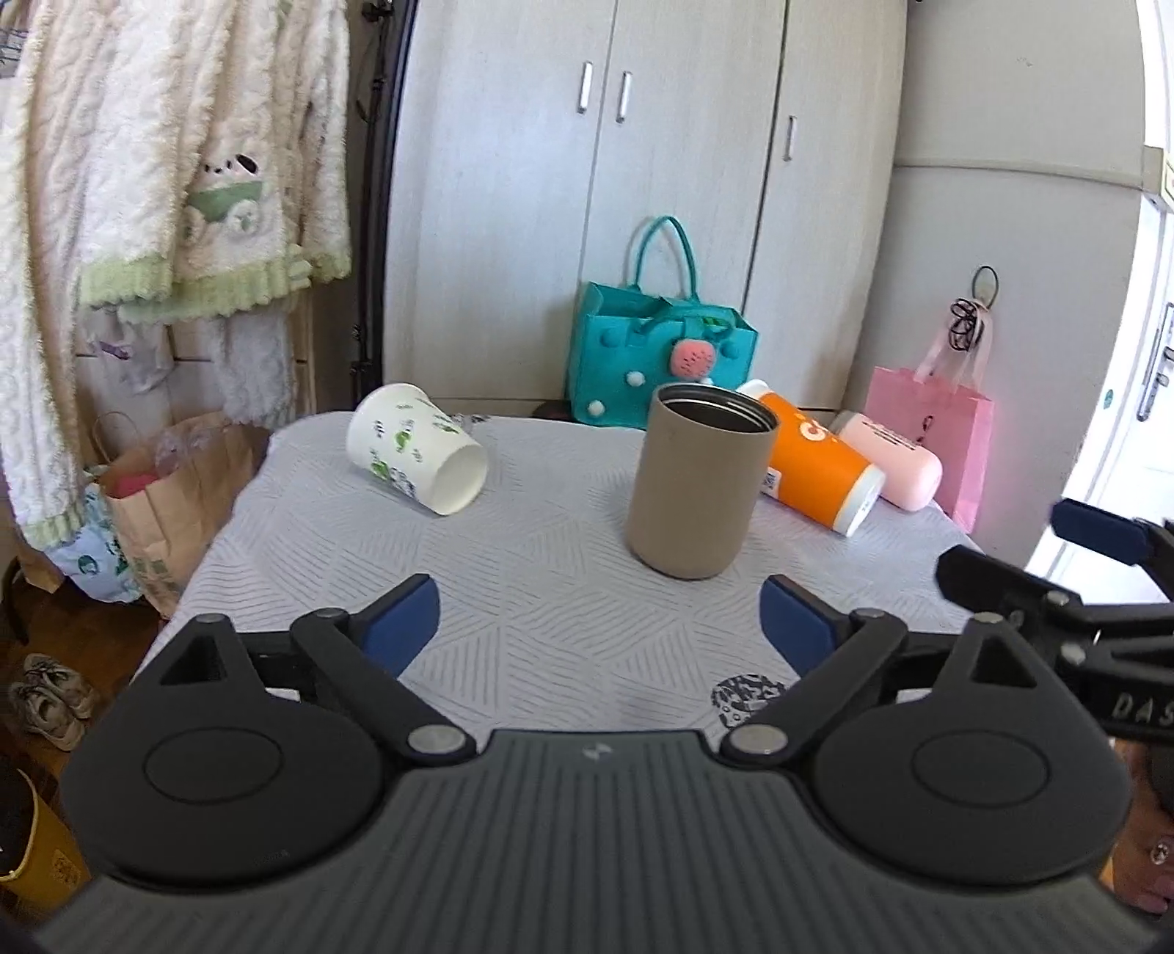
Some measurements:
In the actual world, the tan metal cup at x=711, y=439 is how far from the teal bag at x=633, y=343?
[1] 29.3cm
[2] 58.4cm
2
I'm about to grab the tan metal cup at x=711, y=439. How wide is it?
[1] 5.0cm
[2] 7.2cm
2
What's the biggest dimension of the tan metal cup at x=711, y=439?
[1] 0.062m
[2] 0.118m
2
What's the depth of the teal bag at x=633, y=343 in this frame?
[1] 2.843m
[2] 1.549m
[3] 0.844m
3
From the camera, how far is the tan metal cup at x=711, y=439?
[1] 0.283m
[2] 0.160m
1
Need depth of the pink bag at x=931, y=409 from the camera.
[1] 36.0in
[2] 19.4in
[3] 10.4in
1
